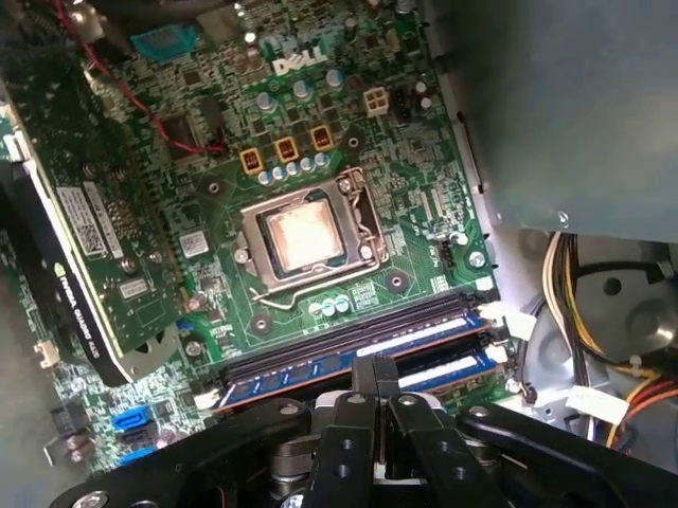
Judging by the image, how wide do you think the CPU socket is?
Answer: 51 mm.
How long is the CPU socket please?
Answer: 73 mm.
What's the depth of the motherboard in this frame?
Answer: 214 mm.
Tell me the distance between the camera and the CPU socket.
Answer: 212 mm.
